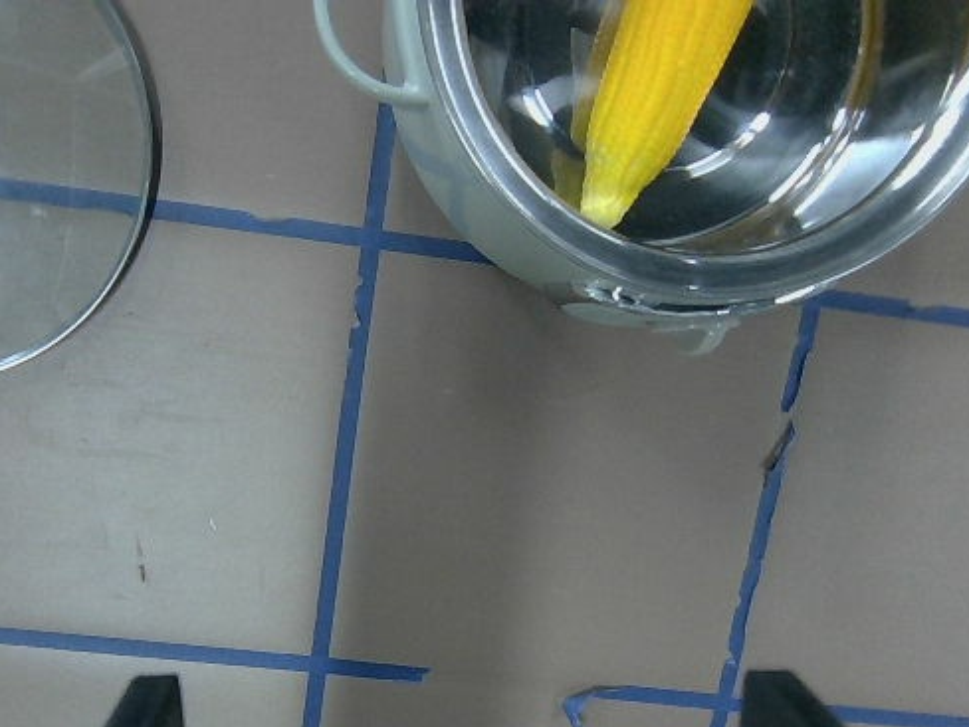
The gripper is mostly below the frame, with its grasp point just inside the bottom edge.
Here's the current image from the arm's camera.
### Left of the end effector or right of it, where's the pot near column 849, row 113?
Right, no doubt.

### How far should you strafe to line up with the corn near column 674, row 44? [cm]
9.8 cm to the right.

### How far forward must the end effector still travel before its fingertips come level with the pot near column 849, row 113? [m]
Approximately 0.269 m.

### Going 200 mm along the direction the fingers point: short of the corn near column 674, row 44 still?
Yes.

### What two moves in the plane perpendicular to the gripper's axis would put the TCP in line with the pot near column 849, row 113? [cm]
It's 17.5 cm to the right and 13.9 cm up in the gripper's frame.

